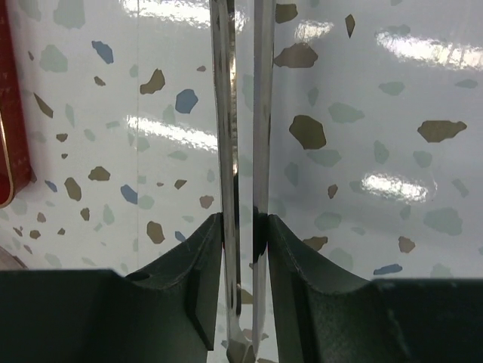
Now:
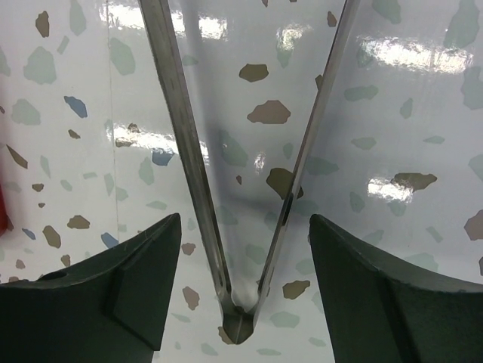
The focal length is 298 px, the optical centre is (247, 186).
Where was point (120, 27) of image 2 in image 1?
out of view
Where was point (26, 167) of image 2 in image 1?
[51, 116]
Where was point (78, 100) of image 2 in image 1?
[106, 45]
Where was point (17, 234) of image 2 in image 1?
[40, 186]
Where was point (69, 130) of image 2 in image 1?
[95, 77]
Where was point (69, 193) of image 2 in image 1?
[92, 144]
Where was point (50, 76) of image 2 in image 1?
[79, 20]
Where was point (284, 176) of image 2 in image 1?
[308, 124]
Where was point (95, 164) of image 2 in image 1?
[118, 112]
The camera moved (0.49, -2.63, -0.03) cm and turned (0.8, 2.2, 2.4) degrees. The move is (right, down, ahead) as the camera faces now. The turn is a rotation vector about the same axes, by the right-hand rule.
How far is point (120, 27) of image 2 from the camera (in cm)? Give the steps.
Same point in image 1: out of view, so can't triangulate
Estimated depth ~ 14.6 cm
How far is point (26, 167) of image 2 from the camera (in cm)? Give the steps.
Same point in image 1: (51, 116)
Lens distortion: small
Corrected for the turn = (51, 116) rotated by (-0.8, -2.2, -2.4) degrees = (32, 127)
Disparity in y = 127 - 167 = -40 px
Pixels from centre = 127 - 186 = -59 px
Depth = (focal length * move down - pixels from centre * move ahead) / disparity = (298 * (-2.63) - (-59) * (-0.03)) / (-40) = (-783.74 - 1.77) / (-40) = -785.51 / (-40) = 19.6 cm
